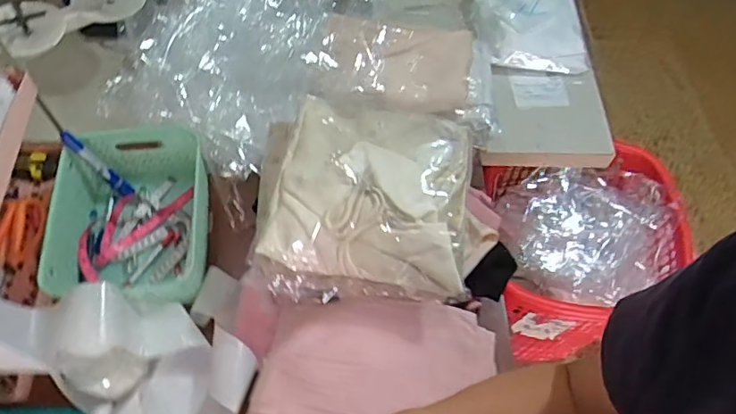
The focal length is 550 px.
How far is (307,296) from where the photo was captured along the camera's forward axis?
0.69 m

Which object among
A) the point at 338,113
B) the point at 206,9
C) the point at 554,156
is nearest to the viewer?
the point at 338,113

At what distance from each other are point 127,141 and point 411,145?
437 millimetres

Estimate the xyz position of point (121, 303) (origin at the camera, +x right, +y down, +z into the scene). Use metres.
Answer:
(-0.305, 0.120, 0.681)

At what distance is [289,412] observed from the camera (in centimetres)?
62.4

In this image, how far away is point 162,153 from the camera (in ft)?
2.77

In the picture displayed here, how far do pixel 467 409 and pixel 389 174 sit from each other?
31.0 cm

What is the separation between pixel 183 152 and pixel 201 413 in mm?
386

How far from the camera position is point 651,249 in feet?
3.81

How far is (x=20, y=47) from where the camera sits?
0.87 meters

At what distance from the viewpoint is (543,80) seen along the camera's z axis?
3.499ft

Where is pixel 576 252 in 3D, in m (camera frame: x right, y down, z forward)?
(0.439, 0.097, 1.157)

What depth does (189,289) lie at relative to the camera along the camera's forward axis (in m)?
0.74

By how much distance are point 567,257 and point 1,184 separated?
1.00m

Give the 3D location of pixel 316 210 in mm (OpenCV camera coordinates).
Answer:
(-60, 4, 642)

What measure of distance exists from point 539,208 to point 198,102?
2.529ft

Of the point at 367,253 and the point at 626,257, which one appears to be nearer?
the point at 367,253

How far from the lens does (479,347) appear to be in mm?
673

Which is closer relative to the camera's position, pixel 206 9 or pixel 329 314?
pixel 329 314

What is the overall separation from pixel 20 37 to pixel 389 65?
23.14 inches

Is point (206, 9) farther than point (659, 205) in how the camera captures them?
No

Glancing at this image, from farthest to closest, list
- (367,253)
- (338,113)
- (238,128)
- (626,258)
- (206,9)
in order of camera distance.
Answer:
(626,258)
(206,9)
(238,128)
(338,113)
(367,253)

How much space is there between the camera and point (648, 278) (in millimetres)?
1156
